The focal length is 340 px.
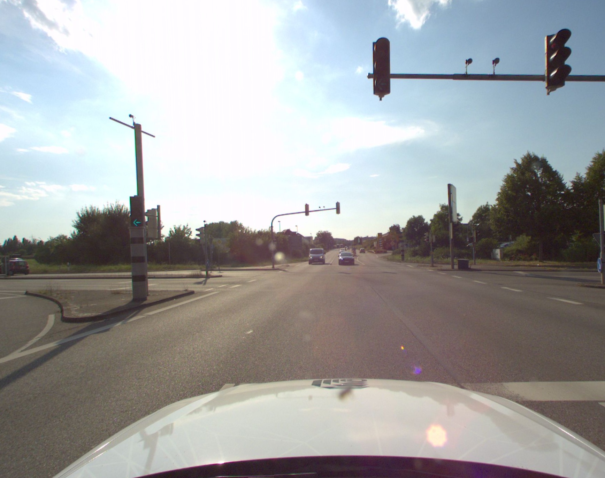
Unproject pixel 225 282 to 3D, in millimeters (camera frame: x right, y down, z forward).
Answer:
(-4284, 2455, 19755)

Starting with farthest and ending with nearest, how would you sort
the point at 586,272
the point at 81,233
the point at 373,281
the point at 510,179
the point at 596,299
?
1. the point at 81,233
2. the point at 510,179
3. the point at 586,272
4. the point at 373,281
5. the point at 596,299

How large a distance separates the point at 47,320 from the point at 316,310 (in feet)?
22.0

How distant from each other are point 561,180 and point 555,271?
36.9 feet

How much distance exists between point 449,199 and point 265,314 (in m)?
20.2

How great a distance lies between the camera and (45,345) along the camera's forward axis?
21.1 feet

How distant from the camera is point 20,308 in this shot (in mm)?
11541

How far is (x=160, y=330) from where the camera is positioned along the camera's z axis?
23.6 ft

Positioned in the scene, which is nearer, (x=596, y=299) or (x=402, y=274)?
(x=596, y=299)

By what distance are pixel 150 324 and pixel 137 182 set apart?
6879 millimetres

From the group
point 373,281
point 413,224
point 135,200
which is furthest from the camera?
point 413,224

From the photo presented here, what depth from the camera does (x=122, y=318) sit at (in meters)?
9.10

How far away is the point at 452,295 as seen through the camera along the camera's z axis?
10920mm

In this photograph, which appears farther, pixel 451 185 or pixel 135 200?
pixel 451 185

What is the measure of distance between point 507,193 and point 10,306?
1285 inches

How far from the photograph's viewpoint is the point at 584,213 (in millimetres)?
25188

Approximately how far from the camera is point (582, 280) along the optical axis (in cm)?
1524

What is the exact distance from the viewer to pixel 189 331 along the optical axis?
7.09m

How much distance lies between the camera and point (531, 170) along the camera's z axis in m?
27.7

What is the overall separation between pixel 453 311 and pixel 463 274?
1312 centimetres

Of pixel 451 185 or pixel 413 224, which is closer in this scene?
pixel 451 185

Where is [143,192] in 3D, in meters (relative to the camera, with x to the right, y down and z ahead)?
(-5.76, -1.67, 13.19)

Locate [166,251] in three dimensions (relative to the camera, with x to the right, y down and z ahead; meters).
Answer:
(-18.03, 1.73, 47.52)
